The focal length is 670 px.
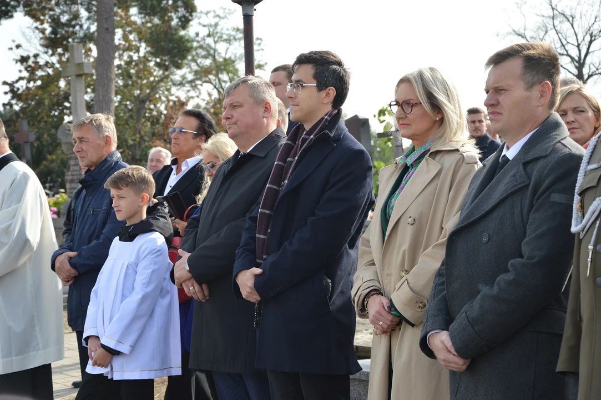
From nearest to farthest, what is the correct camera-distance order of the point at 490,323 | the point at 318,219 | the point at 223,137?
the point at 490,323 → the point at 318,219 → the point at 223,137

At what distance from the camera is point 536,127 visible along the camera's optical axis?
2.56m

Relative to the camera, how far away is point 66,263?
4.61 meters

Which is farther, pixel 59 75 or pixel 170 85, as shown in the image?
pixel 170 85

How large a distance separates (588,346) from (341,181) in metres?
1.56

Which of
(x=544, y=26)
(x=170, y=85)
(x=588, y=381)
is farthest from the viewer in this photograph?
(x=170, y=85)

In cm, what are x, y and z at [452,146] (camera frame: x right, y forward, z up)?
(70, 307, 24)

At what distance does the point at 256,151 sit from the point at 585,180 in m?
2.11

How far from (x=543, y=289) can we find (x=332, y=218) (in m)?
1.14

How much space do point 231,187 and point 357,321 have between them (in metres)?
2.88

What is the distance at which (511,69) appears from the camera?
8.30 feet

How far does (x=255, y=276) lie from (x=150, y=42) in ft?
105

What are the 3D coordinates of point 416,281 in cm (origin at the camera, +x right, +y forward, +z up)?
(49, 285, -35)

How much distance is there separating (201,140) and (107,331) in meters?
1.95

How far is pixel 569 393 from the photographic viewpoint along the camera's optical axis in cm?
210

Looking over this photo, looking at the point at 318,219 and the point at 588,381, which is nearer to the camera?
the point at 588,381

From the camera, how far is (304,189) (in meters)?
3.31

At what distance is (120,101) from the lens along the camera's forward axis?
1380 inches

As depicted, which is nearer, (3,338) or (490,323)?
(490,323)

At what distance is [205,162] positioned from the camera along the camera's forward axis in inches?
193

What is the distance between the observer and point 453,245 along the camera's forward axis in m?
2.56

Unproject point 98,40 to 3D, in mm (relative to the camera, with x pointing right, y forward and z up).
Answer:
(-5480, 18219, 4313)

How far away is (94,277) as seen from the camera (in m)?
4.64
